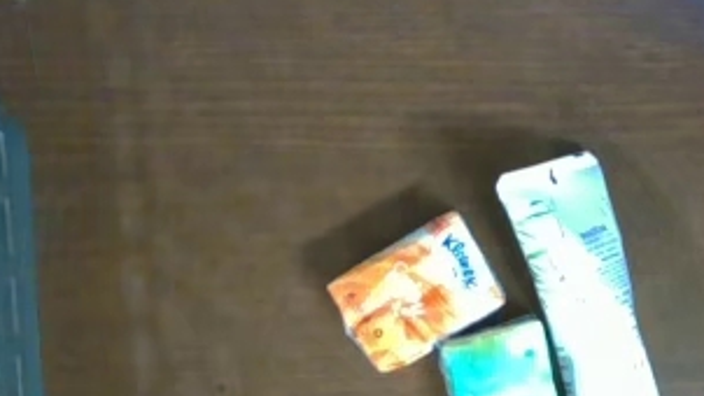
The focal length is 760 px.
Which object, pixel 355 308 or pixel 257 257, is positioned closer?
pixel 355 308

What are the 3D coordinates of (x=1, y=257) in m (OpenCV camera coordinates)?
(-0.162, 0.029, 0.384)

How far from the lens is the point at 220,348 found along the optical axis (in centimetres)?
40.5

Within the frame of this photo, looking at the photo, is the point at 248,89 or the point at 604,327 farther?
the point at 248,89

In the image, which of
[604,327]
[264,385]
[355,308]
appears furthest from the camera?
[264,385]

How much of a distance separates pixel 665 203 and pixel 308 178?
187 mm

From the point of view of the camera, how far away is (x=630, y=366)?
329 mm

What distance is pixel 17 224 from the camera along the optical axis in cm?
40.8

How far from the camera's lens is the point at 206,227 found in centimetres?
41.1

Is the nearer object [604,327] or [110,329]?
[604,327]

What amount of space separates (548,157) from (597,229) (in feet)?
0.197

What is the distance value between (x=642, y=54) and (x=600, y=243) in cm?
11.4

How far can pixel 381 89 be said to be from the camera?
405mm

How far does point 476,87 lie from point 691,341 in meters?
0.175

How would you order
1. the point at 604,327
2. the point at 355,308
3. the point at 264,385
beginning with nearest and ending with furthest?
the point at 604,327
the point at 355,308
the point at 264,385

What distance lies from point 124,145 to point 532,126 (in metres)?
0.212

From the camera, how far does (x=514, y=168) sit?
393mm

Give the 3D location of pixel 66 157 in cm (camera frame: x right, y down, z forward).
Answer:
(-14.4, -1.9, 42.3)

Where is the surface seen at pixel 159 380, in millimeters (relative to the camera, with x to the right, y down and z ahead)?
(-99, 96, 407)

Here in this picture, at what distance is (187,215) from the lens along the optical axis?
0.412m

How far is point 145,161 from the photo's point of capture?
41.7cm

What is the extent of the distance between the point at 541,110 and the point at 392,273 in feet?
0.384

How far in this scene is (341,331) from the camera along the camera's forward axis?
39.7 cm
